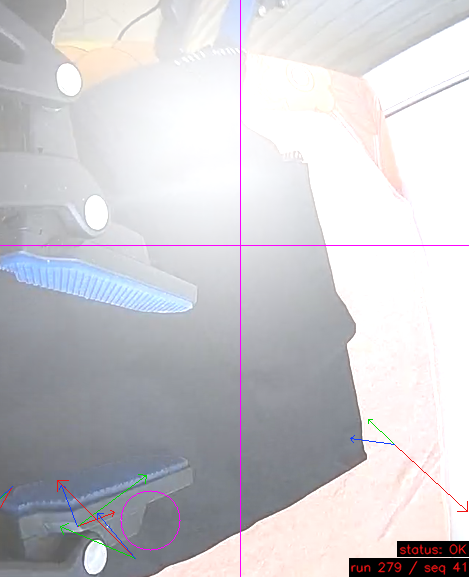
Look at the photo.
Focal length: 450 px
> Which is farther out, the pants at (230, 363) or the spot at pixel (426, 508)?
spot at pixel (426, 508)
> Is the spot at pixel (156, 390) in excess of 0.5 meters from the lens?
No.
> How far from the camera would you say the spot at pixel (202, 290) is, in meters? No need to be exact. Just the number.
0.23
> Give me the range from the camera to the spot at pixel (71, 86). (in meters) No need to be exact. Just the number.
0.08
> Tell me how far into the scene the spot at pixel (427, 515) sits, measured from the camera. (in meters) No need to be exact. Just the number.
0.30
